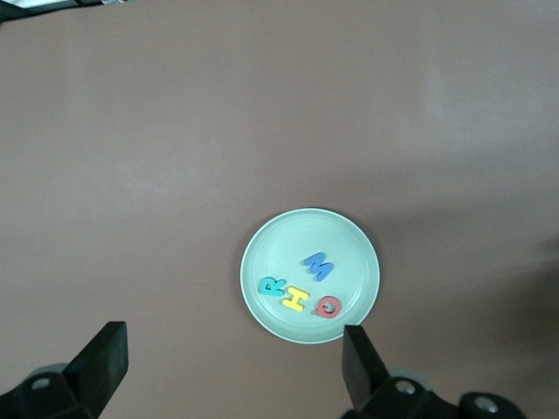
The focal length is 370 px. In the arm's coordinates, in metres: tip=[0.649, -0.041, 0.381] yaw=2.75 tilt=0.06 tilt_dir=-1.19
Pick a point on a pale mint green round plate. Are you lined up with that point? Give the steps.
Pale mint green round plate: pixel (343, 261)
Going straight down, the gripper lands at: (263, 235)
Offset right in the image ≈ 0.119 m
Offset up in the image ≈ -0.042 m
Image right, in the arm's axes = (cos(yaw), sin(yaw)) = (cos(2.75), sin(2.75)) = (-0.924, 0.382)
Image up, in the arm's axes = (-sin(yaw), cos(yaw)) = (-0.382, -0.924)
Move = offset right * image right + offset up * image up = 0.119 * (-0.924, 0.382) + (-0.042) * (-0.382, -0.924) = (-0.094, 0.084) m
Target = tip + move = (0.649, -0.041) + (-0.094, 0.084) = (0.555, 0.043) m
Length of the move = sqrt((-0.094)^2 + 0.084^2) = 0.126 m
Lined up (within 0.02 m)? 0.126 >= 0.02, so no
